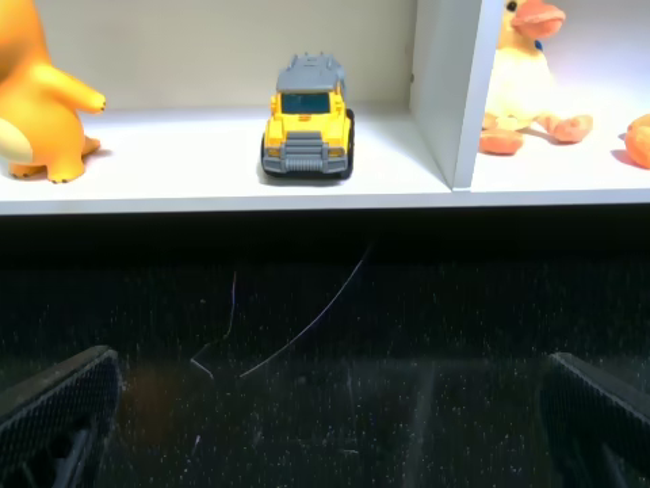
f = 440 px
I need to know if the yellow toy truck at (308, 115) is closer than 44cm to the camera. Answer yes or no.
yes
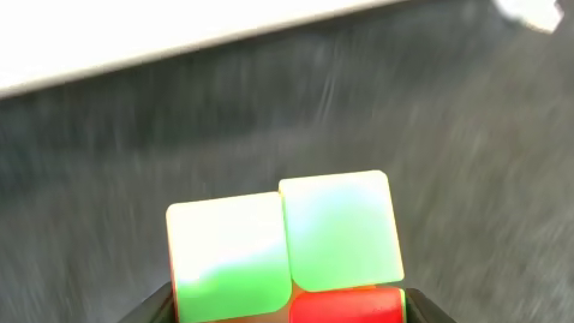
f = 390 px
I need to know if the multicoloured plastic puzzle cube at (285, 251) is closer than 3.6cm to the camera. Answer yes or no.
no
